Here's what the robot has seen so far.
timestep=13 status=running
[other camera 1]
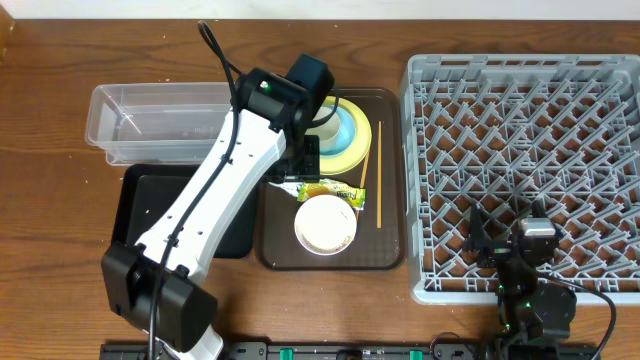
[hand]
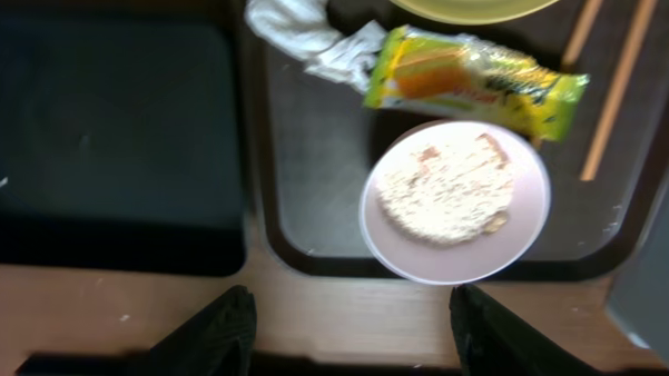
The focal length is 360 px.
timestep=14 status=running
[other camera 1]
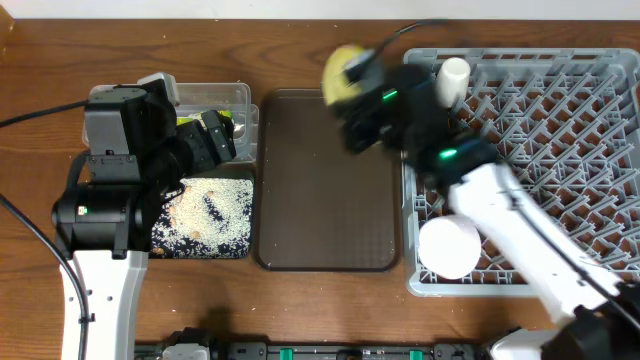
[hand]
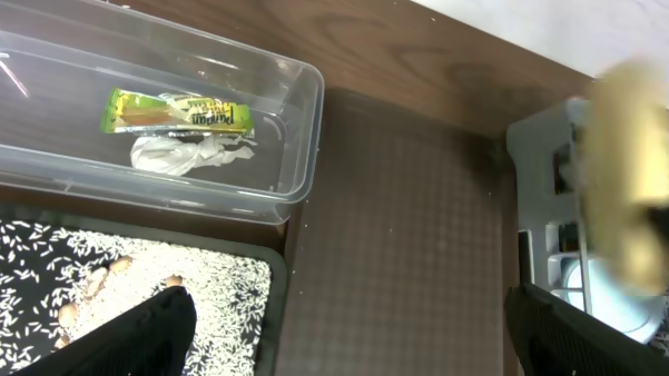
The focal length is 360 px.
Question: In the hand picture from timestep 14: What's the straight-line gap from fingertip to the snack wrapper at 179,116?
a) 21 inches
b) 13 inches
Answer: b)

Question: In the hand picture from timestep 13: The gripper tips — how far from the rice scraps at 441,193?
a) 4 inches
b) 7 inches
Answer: b)

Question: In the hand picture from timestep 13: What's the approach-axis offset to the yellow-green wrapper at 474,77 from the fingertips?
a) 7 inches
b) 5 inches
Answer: a)

